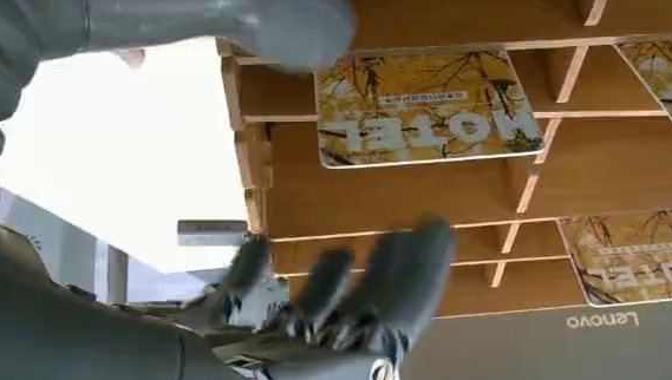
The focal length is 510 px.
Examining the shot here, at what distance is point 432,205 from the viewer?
0.673ft

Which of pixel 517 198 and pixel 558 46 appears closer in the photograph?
pixel 558 46

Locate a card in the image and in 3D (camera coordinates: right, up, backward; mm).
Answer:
[426, 107], at (23, 21, -132)

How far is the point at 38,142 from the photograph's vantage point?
0.32 meters

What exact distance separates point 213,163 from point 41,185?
0.431 ft

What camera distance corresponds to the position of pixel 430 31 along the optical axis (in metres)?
0.14

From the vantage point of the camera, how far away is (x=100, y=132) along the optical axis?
1.024 ft

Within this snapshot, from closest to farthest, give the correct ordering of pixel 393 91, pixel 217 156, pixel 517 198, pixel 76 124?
pixel 393 91 < pixel 517 198 < pixel 76 124 < pixel 217 156

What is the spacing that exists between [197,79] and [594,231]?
199 mm

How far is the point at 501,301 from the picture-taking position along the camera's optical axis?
0.24 meters

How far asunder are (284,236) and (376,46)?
9.2cm

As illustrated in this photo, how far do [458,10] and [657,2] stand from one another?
57 mm

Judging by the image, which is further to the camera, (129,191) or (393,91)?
(129,191)

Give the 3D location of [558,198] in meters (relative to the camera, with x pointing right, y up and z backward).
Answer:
(0.088, -0.004, -0.200)

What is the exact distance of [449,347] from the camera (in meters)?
0.42

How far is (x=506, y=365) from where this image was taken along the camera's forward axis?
1.334 feet

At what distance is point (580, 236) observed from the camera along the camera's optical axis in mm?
195

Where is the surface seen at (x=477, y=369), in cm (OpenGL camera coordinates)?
(11.7, -14.8, -40.7)
